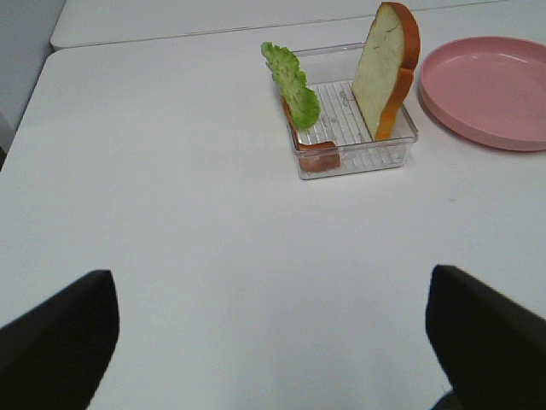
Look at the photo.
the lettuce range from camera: 19.7 inches
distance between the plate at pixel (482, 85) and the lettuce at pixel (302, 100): 9.9 inches
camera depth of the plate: 22.1 inches
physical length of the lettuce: 4.2 inches
